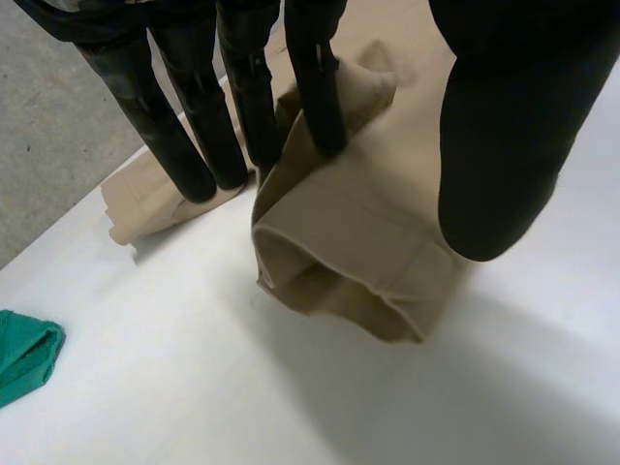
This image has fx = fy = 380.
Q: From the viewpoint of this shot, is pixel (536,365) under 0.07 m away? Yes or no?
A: No.
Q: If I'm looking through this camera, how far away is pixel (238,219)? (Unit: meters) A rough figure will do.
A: ~0.31 m.
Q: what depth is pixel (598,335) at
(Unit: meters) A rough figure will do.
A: ~0.16 m.
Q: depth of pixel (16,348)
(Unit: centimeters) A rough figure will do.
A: ~31 cm.
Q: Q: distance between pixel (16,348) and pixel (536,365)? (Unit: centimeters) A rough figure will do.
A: ~37 cm.
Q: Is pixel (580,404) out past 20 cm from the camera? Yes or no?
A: No.
